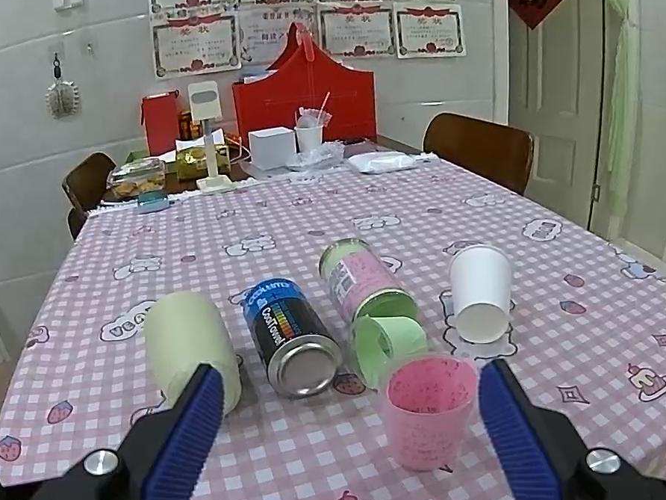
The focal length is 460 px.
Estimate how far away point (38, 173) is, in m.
1.23
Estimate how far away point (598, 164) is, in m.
2.23
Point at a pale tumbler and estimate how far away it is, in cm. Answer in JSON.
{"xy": [195, 344], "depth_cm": 34.6}
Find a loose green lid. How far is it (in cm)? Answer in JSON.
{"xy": [389, 344], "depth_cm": 36.5}
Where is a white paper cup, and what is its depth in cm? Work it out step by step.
Location: (480, 292)
Edges: (450, 294), (511, 294)
Span in pixels = 511 - 450 = 61 px
Real span ~ 6.0 cm
Distance = focal length * real span / span in pixels = 460 * 6.0 / 61 = 45.2 cm
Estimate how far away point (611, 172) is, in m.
2.15
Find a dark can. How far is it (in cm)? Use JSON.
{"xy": [292, 344], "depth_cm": 35.5}
